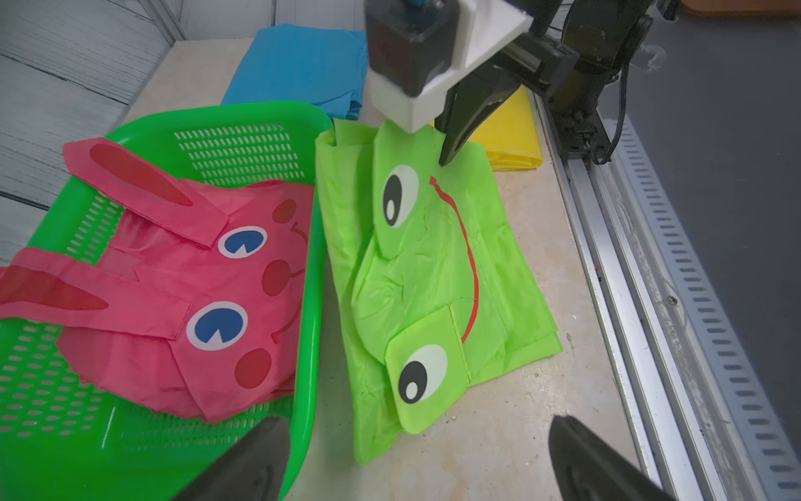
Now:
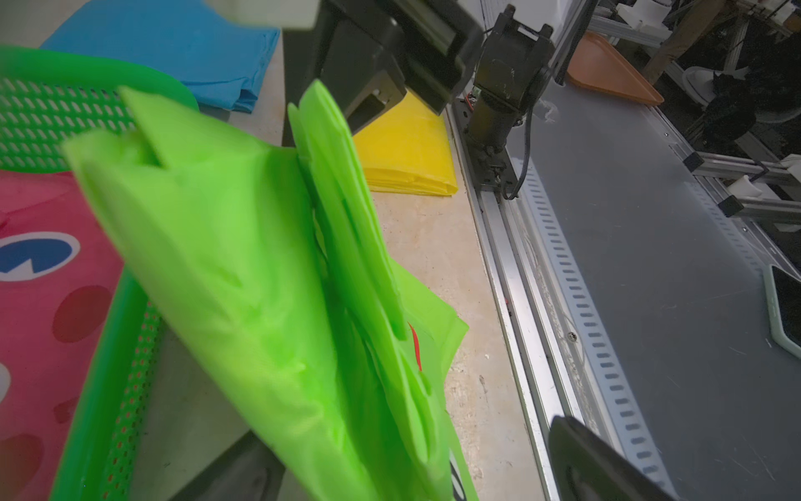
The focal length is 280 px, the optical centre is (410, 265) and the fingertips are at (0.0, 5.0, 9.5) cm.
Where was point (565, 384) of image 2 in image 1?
[661, 346]
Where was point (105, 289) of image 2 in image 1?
[285, 261]
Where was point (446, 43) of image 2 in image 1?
[534, 68]
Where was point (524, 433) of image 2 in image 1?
[612, 386]
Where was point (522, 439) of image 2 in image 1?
[611, 391]
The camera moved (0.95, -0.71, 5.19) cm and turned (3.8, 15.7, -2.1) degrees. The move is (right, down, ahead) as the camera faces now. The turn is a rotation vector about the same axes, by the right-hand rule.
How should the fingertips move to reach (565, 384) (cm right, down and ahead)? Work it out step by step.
Match in image 1: (661, 346)
Lens distortion: small, but non-square pixels can throw off triangulation
Depth by eye ≈ 27.6 cm
Right of the camera ≈ 15.2 cm
Down from the camera ≈ 10.9 cm
Offset = (right, down, depth) - fingertips = (15.2, 10.9, 27.6) - (0.0, 5.0, 9.5) = (15.2, 5.9, 18.1) cm
If I closed now, would that point be between the fingertips? no
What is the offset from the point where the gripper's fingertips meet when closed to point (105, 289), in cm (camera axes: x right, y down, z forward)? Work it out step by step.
Match in image 1: (285, 261)
Lens distortion: small
Corrected for the turn = (285, 261) rotated by (-3.8, -15.7, 2.1) degrees = (177, 274)
Parallax in x = 177 - 105 = 72 px
Pixels from centre = 177 - 410 = -233 px
Depth = (focal length * move right - pixels from centre * move ahead) / parallax = (280 * 0.95 - (-233) * 5.19) / 72 = (266 - (-1209.27)) / 72 = 1475.27 / 72 = 20.5 cm
Right of the camera ≈ -22.4 cm
Down from the camera ≈ 1.6 cm
Offset = (right, down, depth) - fingertips = (-22.4, 1.6, 20.5) - (0.0, 5.0, 9.5) = (-22.4, -3.4, 11.0) cm
If I closed now, would that point be between the fingertips? no
